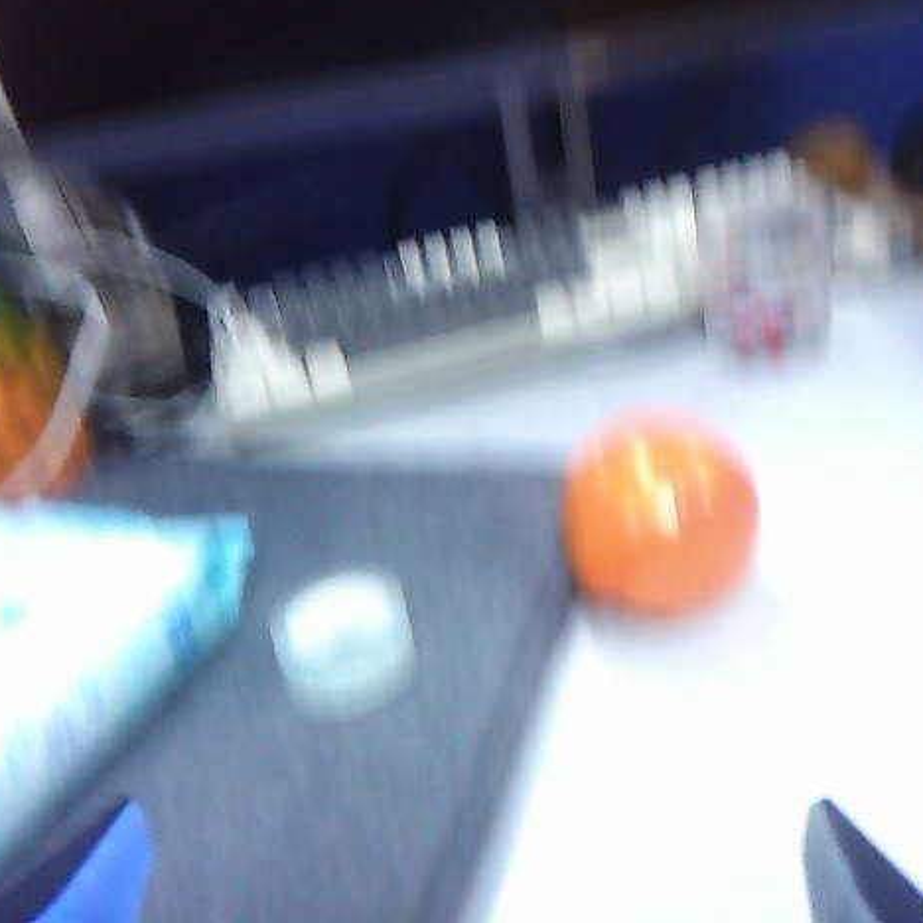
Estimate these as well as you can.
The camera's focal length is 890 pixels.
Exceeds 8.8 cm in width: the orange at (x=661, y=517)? No.
